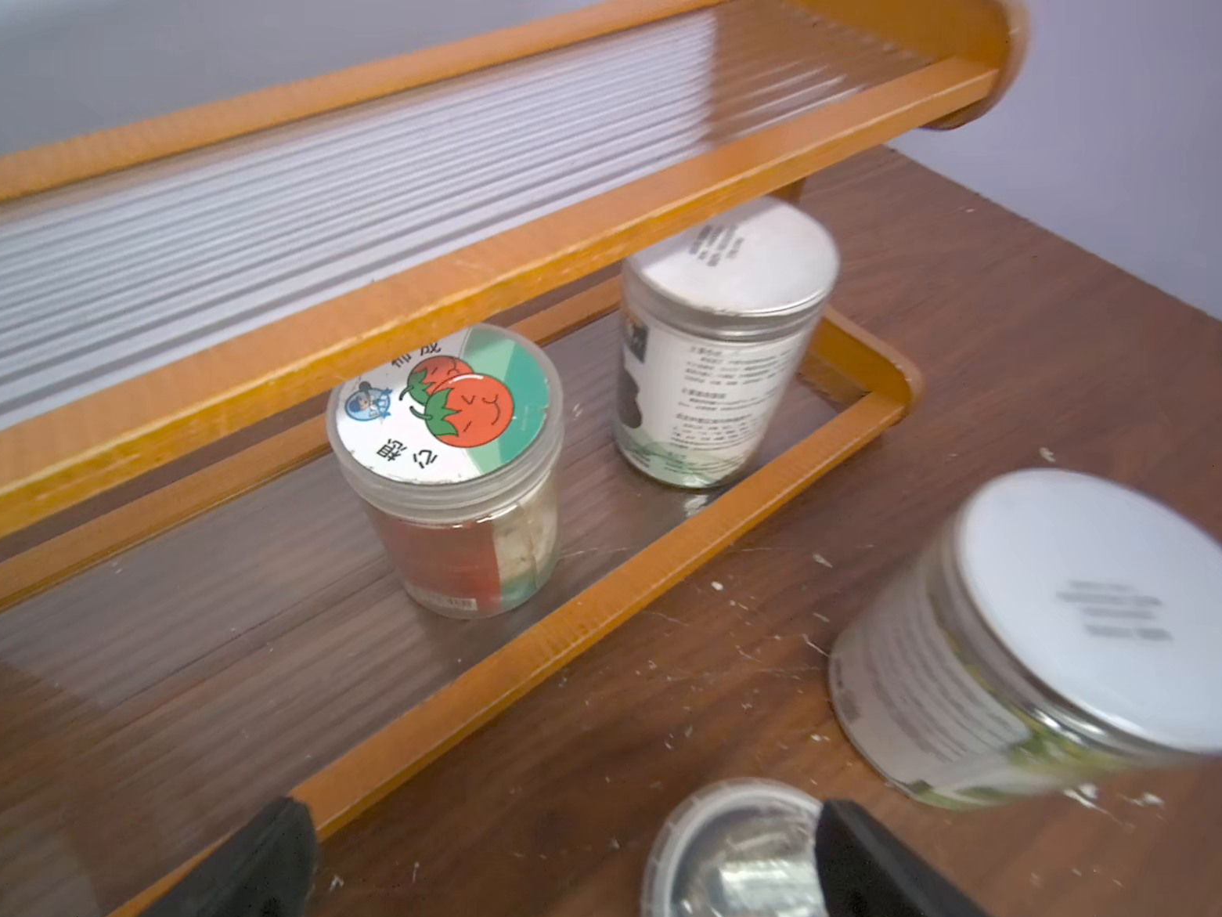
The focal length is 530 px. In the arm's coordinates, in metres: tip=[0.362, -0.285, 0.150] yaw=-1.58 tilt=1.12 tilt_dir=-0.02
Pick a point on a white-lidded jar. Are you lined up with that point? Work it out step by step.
White-lidded jar: pixel (730, 260)
Spot straight below the gripper: (551, 877)
Error right in the image ≈ 0.070 m
Error up in the image ≈ 0.185 m
Image right, in the arm's axes = (cos(yaw), sin(yaw)) = (cos(-1.58), sin(-1.58)) = (-0.009, -1.000)
Image up, in the arm's axes = (-sin(yaw), cos(yaw)) = (1.000, -0.009)
Move = error right × image right + error up × image up = 0.070 × (-0.009, -1.000) + 0.185 × (1.000, -0.009) = (0.184, -0.072) m
Target = tip + move = (0.362, -0.285) + (0.184, -0.072) = (0.546, -0.357) m
Distance to move = √(0.184² + (-0.072)²) = 0.198 m
Lined up (within 0.02 m)? 0.198 ≥ 0.02, so no
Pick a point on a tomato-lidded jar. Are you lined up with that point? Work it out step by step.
Tomato-lidded jar: pixel (446, 408)
Spot straight below the gripper: (551, 877)
Error right in the image ≈ -0.039 m
Error up in the image ≈ 0.124 m
Image right, in the arm's axes = (cos(yaw), sin(yaw)) = (cos(-1.58), sin(-1.58)) = (-0.009, -1.000)
Image up, in the arm's axes = (-sin(yaw), cos(yaw)) = (1.000, -0.009)
Move = error right × image right + error up × image up = -0.039 × (-0.009, -1.000) + 0.124 × (1.000, -0.009) = (0.124, 0.038) m
Target = tip + move = (0.362, -0.285) + (0.124, 0.038) = (0.486, -0.247) m
Distance to move = √(0.124² + 0.038²) = 0.130 m
Lined up (within 0.02 m)? 0.130 ≥ 0.02, so no
